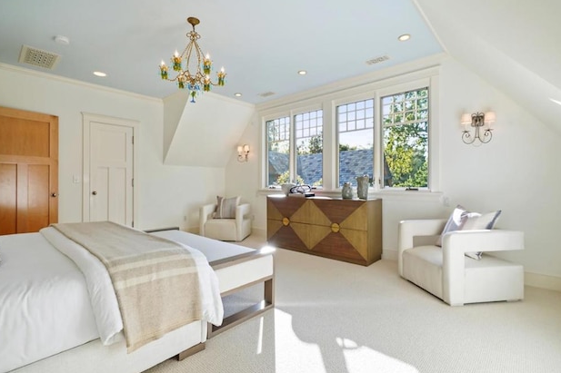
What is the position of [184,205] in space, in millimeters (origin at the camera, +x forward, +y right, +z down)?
(5750, -2023, 400)

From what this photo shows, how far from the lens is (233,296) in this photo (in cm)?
267

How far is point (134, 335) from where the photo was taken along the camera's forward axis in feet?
4.64

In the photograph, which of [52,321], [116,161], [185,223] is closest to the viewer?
[52,321]

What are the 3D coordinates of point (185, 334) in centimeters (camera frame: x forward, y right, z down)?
(173, -59, 93)

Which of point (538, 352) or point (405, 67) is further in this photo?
point (405, 67)

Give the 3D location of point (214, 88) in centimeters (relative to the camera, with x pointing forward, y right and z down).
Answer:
(474, -115, -170)

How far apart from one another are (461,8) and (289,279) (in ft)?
9.49

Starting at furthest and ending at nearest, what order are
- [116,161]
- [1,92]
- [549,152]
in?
[116,161] → [1,92] → [549,152]

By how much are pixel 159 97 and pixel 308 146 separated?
2998 millimetres

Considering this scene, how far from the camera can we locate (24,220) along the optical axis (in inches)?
147

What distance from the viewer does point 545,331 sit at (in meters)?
2.05

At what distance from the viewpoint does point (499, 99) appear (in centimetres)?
311

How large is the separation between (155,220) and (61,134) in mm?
2082

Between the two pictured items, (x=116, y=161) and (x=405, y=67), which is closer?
(x=405, y=67)

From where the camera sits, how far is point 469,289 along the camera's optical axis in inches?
97.4

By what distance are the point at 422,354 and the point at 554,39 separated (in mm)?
1967

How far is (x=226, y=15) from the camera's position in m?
2.60

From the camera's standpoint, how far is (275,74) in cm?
410

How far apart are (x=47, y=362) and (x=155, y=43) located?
10.1ft

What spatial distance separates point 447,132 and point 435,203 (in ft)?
3.01

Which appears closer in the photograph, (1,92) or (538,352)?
(538,352)

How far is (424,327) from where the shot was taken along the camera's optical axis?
2.12 meters
